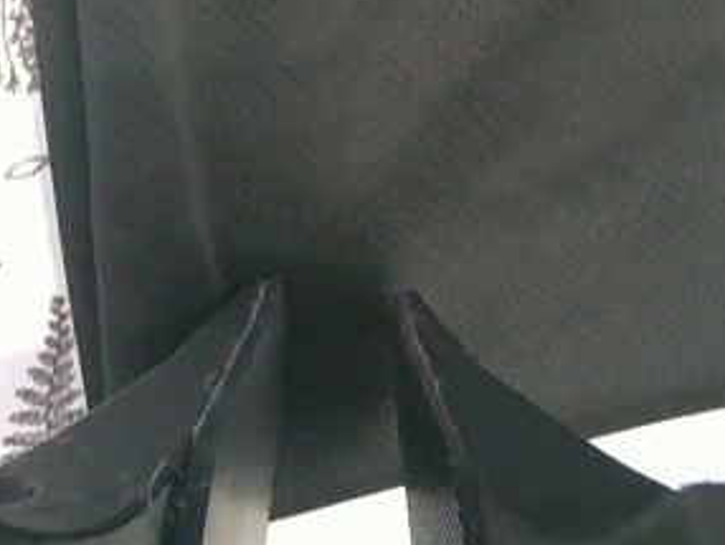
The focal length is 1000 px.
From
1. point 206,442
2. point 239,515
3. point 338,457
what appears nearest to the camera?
point 206,442

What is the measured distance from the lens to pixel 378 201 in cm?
14.7

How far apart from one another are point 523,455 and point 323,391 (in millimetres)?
75

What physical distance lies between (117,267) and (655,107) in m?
0.085

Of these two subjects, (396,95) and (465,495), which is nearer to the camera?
(465,495)

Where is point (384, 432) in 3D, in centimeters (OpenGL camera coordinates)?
(0.3, -2.6, -16.7)

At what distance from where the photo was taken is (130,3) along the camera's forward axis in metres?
0.125

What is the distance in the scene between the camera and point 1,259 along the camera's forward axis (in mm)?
136

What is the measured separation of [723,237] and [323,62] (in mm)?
77

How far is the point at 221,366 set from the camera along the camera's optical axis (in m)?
0.111

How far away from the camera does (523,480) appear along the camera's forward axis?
0.261 feet

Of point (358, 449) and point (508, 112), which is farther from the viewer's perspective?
point (358, 449)

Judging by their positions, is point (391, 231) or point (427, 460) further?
point (391, 231)

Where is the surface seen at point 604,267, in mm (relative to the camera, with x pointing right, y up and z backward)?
(39, 1, -163)

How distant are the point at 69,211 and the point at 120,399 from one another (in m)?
0.044

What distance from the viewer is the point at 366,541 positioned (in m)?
0.183

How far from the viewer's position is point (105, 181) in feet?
0.437

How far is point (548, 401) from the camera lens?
0.563ft

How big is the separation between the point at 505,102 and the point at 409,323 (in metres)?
0.038

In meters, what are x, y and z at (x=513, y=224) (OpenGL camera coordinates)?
(0.023, 0.008, -0.155)

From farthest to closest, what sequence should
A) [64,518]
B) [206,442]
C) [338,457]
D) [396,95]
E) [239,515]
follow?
1. [338,457]
2. [396,95]
3. [239,515]
4. [206,442]
5. [64,518]

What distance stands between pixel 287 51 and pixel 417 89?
0.020 m

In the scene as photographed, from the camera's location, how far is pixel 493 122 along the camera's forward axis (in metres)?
0.147
